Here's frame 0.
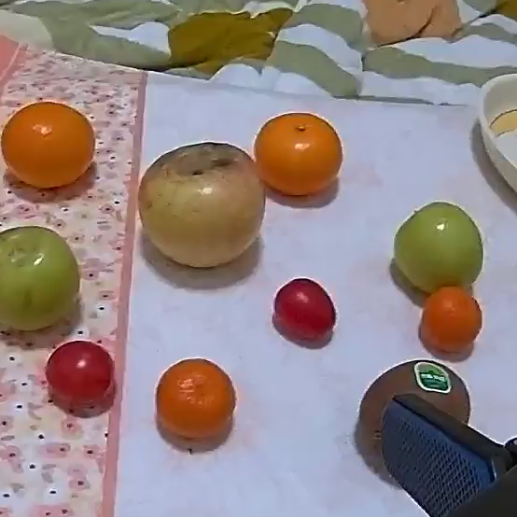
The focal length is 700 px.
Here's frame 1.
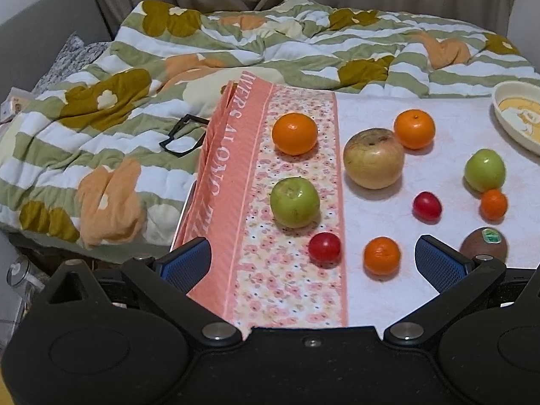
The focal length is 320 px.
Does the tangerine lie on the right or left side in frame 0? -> left
